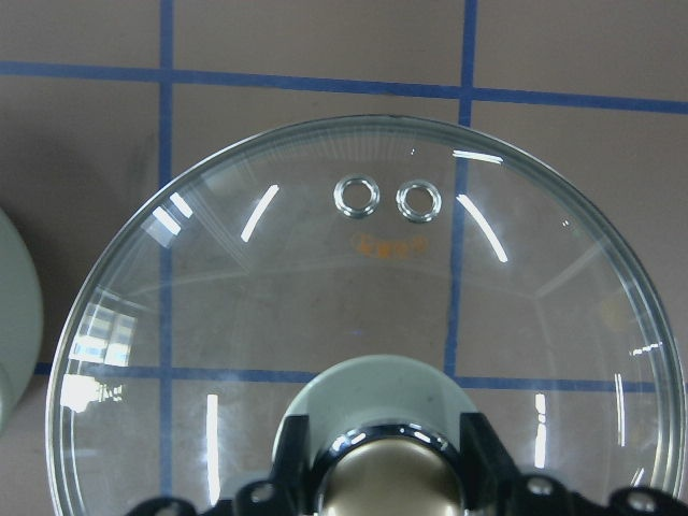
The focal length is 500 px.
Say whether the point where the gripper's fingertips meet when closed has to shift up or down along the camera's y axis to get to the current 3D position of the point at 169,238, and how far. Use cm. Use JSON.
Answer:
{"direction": "up", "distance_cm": 6.7}

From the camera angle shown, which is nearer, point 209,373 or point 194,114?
point 209,373

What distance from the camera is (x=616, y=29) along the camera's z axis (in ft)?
1.286

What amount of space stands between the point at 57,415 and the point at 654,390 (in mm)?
231

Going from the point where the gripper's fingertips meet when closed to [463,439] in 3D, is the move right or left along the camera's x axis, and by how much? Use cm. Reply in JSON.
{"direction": "right", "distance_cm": 2.3}

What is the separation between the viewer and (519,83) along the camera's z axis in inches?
15.49

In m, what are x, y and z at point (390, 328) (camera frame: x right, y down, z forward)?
(0.030, 0.054, 0.367)

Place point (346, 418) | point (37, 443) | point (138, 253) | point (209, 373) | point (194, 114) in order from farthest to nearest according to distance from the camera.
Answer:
point (37, 443)
point (194, 114)
point (209, 373)
point (138, 253)
point (346, 418)

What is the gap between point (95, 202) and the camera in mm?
390

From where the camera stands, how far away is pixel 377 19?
383mm

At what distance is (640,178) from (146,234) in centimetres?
38.7

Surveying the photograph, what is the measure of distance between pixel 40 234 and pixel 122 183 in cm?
7.7

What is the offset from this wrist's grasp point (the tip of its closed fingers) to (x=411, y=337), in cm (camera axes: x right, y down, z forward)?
(3.4, 0.1, 21.1)

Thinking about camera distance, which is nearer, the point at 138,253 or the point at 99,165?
the point at 138,253

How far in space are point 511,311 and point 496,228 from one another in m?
0.152

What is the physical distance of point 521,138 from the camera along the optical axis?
399 millimetres

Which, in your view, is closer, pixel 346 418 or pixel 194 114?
pixel 346 418

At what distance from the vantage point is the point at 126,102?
382mm

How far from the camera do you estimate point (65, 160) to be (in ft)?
1.264

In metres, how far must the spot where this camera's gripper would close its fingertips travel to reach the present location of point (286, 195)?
0.108

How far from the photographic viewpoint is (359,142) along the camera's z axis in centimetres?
19.7

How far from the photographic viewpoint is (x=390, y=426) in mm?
133

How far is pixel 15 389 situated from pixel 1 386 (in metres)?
0.034

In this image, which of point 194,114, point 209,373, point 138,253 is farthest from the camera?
point 194,114

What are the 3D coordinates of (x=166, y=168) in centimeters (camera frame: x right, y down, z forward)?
(-14.5, -6.8, 38.9)

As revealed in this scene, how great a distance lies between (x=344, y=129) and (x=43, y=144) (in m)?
0.306

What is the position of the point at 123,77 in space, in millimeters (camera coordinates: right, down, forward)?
(-174, -136, 380)
